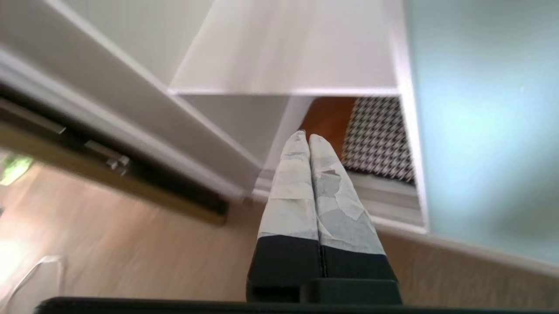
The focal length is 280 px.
(1) Depth estimate for the point at 3,201, please. Reply in plain English.
Solution: Looks like 79.3 in.
(2) Distance of the door at 480,109 relative to the point at 185,267? Reply in plain English.
Solution: They're about 43.3 in apart.
(3) Tell me how far into the scene the door at 480,109 sits, measured from the camera. Reply in plain English.
Solution: The door at 480,109 sits about 11.1 in away.
(4) Find the distance between the point at 181,162 and the camera. Reply in plain English.
Solution: The camera is 31.4 in from the point at 181,162.
(5) How far back from the lens is the point at 99,129? Reply in plain English.
Solution: It's roughly 26.2 in from the lens.
(6) Report the depth difference of the point at 185,267 with respect to the point at 76,161. Reply in plain English.
Solution: The gap is 17.6 in.
